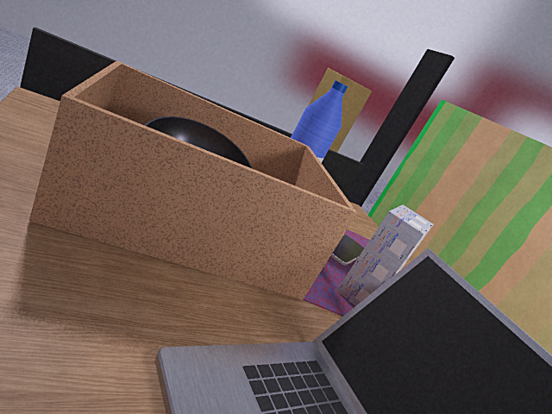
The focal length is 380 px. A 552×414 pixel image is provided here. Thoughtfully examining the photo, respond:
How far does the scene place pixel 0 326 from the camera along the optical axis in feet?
1.153

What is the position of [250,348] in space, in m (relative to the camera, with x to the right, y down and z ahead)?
(-0.030, 0.167, 0.457)

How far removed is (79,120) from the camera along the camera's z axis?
438mm

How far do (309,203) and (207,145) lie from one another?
0.251 m

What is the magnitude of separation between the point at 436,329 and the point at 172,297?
324 millimetres

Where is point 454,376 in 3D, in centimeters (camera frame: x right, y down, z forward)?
(19.4, 18.5, 41.9)

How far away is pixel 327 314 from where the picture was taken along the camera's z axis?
2.031 feet

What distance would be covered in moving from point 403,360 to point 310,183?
358mm

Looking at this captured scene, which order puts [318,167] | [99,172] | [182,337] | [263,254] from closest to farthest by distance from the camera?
[182,337]
[99,172]
[263,254]
[318,167]

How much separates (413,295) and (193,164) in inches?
12.79

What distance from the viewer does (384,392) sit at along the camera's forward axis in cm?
44.4

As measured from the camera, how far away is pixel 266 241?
0.554 m

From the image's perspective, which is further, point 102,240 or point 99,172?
point 102,240

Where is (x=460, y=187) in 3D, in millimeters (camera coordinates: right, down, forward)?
(495, -52, 1035)

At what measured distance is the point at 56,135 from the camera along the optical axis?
442mm

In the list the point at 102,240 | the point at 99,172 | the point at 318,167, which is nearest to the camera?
the point at 99,172

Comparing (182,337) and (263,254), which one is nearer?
(182,337)

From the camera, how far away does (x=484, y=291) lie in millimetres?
904

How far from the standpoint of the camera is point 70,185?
0.471 meters

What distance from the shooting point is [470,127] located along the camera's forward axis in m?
1.057

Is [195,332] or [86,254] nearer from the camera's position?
[195,332]

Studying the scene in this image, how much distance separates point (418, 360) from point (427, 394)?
36mm

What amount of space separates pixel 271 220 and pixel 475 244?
2.146 feet
